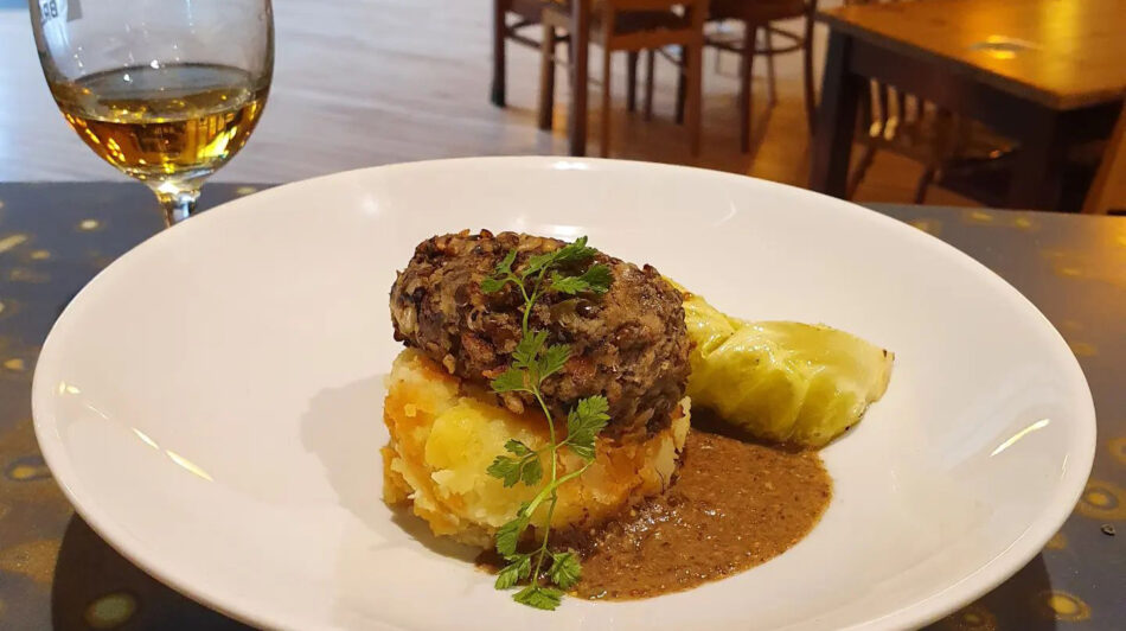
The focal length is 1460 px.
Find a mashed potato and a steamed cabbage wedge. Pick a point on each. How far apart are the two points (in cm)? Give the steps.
Mashed potato: pixel (478, 435), depth ≈ 37.4 cm
Steamed cabbage wedge: pixel (781, 375), depth ≈ 42.2 cm
Offset across the image ≈ 8.6 cm
Depth offset = 42.2 - 37.4 = 4.8 cm
Straight-line distance = √(offset across the image² + depth offset²) = √(8.6² + 4.8²) = 9.8 cm
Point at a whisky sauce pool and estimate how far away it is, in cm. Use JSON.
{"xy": [707, 520], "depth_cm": 38.9}
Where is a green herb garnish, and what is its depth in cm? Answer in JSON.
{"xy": [577, 419], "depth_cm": 36.2}
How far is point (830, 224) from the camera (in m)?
0.475
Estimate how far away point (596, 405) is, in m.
0.361
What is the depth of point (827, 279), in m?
0.464
